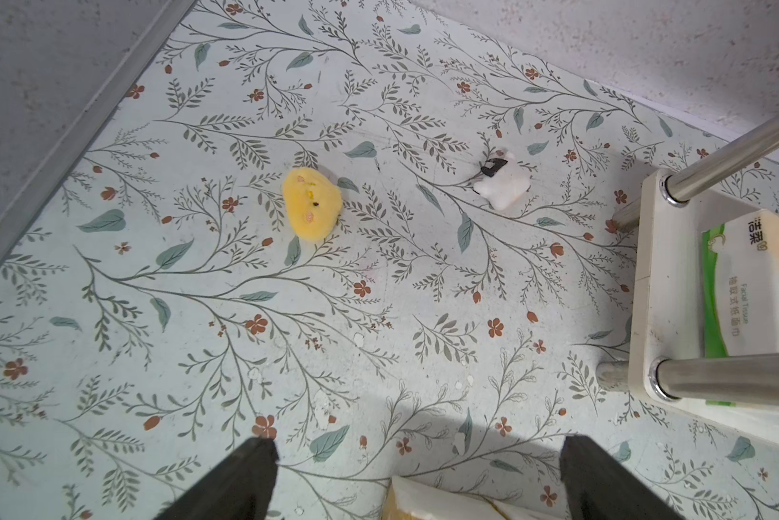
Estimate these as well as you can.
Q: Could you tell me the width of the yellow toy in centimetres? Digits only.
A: 4.6
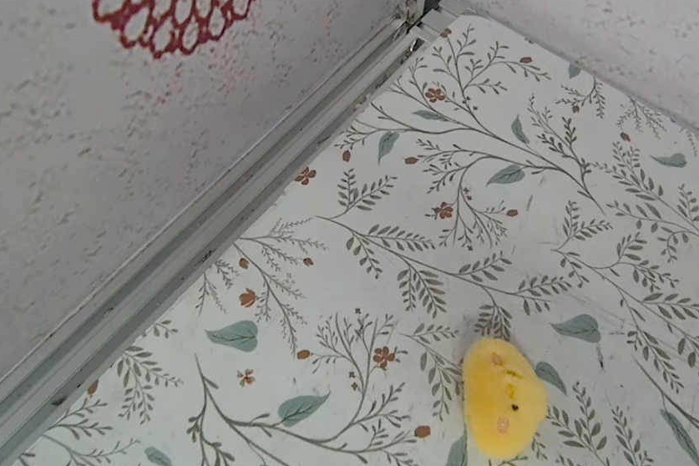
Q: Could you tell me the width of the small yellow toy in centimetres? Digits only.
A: 4.8
